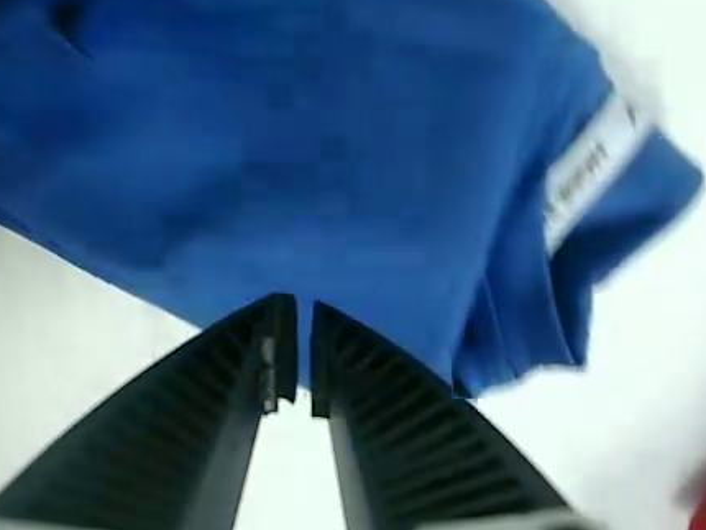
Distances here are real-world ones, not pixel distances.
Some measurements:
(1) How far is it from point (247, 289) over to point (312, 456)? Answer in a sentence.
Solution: The direct distance between point (247, 289) and point (312, 456) works out to 6.6 centimeters.
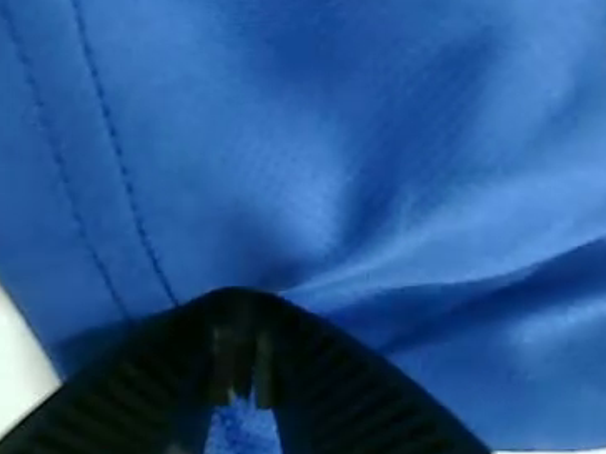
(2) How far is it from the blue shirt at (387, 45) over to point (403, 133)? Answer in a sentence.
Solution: The direct distance between the blue shirt at (387, 45) and point (403, 133) works out to 1.4 centimeters.
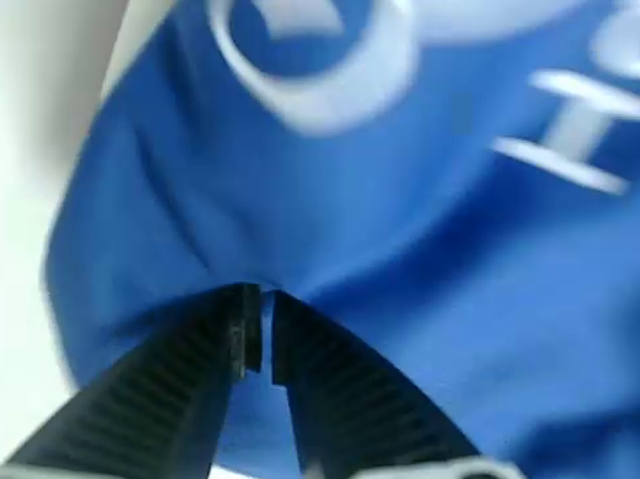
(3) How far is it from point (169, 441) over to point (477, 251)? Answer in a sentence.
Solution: The direct distance between point (169, 441) and point (477, 251) works out to 10.1 centimeters.
